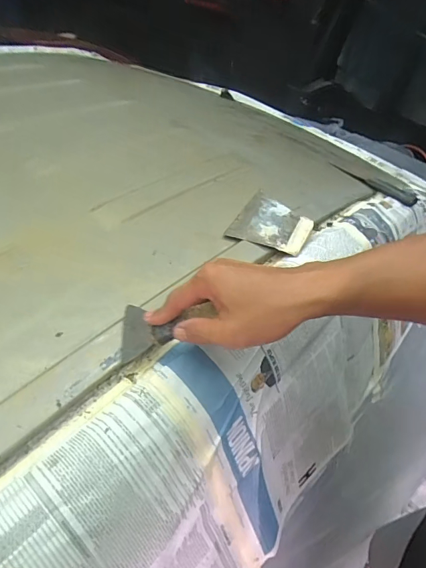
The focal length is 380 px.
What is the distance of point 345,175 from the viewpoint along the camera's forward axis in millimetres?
767

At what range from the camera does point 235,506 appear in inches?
15.56

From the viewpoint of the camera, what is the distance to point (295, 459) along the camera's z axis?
18.51 inches

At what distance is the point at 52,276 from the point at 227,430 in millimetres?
247

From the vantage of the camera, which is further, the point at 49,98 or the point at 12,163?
the point at 49,98

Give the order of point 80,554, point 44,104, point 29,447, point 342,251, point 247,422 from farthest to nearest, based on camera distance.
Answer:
point 44,104 > point 342,251 > point 247,422 > point 29,447 > point 80,554

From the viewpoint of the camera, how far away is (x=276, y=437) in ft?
1.42

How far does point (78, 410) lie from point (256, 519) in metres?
0.24

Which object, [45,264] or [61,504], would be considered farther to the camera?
[45,264]

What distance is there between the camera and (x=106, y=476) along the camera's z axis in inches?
11.89

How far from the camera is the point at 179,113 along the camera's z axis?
772 mm

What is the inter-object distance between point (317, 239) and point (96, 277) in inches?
12.50

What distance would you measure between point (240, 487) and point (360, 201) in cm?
52.2

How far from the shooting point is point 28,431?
1.038 feet

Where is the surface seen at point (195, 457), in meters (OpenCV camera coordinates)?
(-0.015, 0.156, 0.346)

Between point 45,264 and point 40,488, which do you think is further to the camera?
point 45,264

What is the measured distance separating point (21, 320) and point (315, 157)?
0.66 meters

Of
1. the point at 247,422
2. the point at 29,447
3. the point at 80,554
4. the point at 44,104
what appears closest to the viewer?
the point at 80,554

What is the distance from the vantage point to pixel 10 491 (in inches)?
11.35

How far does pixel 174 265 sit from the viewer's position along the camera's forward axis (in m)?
0.47

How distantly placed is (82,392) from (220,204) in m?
0.34

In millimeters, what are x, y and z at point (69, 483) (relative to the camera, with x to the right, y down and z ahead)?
(-109, 152, 292)

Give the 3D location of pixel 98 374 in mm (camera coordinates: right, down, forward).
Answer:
(-108, 84, 358)
